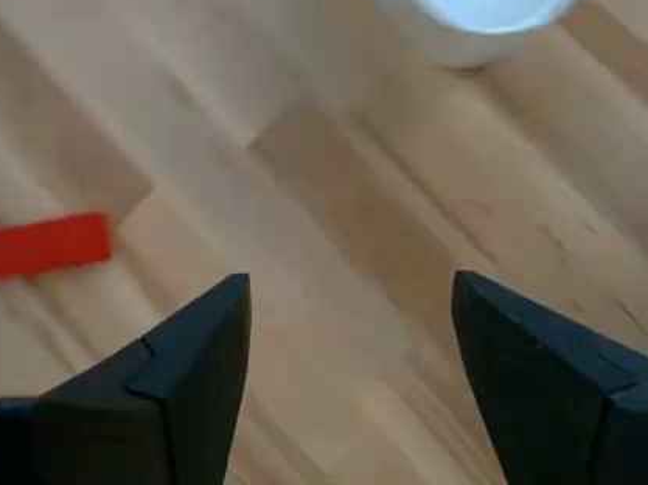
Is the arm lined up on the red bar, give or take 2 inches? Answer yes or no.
No.
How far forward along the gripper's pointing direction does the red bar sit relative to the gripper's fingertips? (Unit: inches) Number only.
5.2
